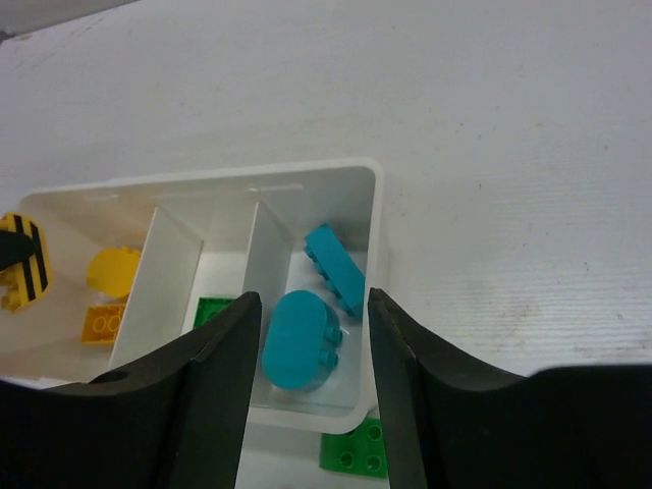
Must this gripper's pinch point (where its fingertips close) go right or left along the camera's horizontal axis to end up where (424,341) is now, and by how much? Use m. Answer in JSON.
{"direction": "right", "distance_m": 0.027}

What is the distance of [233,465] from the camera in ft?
0.349

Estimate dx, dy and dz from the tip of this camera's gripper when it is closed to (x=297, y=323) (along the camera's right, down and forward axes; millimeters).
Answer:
(-14, 30, 109)

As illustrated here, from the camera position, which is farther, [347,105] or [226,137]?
[226,137]

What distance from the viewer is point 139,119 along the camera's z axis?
17.99 inches

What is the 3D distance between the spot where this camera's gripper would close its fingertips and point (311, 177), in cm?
11.0

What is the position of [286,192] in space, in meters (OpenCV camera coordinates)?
(-0.026, -0.035, 0.258)

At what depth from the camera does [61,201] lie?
315 mm

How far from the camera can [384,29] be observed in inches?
15.38

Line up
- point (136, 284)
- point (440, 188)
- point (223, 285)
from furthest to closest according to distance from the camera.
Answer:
point (223, 285) > point (440, 188) > point (136, 284)

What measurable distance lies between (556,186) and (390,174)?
120 mm

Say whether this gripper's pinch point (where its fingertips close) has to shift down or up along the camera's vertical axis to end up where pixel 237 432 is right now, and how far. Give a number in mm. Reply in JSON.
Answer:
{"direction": "down", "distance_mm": 32}

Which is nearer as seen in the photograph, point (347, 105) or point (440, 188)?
point (440, 188)

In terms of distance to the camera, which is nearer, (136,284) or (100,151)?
(136,284)

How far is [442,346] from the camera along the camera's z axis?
9.0 centimetres

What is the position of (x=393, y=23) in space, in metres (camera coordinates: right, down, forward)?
(0.064, -0.218, 0.390)

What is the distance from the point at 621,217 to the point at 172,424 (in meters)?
0.293

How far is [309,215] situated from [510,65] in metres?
0.214

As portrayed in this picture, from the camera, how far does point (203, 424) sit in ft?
0.270

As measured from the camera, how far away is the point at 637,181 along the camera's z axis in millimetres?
264

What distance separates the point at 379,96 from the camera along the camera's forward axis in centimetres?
36.0

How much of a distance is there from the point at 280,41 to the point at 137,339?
337 mm

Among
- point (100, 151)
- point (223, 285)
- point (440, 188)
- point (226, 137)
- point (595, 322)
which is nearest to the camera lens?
point (595, 322)

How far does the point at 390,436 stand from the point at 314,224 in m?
0.205

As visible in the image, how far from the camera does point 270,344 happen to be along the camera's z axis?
0.258 metres

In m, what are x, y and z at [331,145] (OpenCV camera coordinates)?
(0.003, -0.090, 0.355)

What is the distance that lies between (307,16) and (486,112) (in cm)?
23.7
